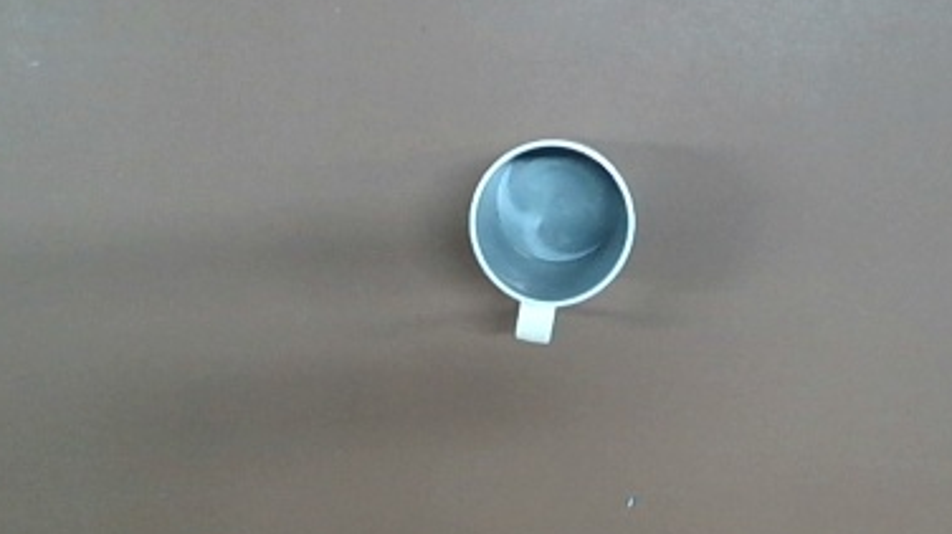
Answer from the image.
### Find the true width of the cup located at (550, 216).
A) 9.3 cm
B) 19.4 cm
A

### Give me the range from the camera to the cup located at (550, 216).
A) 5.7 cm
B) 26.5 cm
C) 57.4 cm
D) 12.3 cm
C

